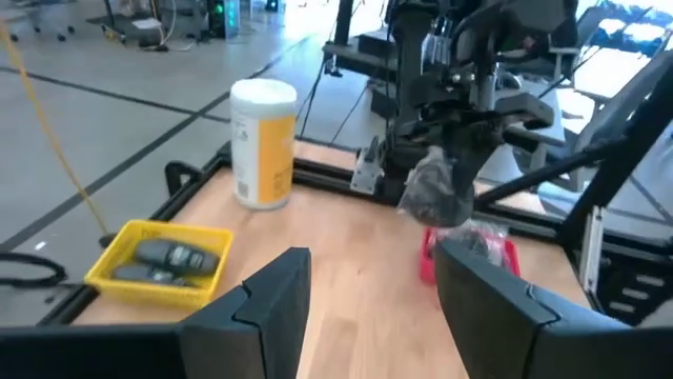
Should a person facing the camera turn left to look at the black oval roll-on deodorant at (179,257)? no
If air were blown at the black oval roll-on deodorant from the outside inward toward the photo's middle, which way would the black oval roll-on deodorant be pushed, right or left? right
